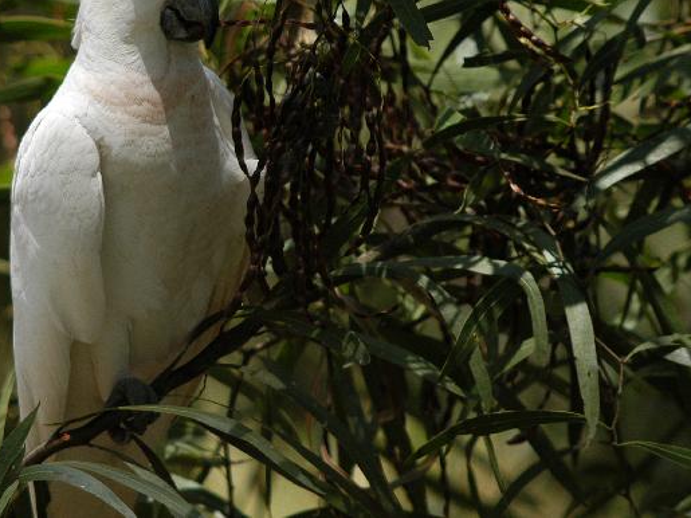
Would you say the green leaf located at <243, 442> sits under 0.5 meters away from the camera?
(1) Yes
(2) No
2

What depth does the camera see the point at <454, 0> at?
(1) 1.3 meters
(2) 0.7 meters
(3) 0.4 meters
1

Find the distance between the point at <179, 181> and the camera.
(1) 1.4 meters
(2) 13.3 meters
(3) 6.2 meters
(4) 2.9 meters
1

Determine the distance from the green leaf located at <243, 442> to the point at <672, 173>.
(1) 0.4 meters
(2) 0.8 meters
1

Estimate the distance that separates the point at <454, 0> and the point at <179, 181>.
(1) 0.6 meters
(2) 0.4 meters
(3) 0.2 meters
3

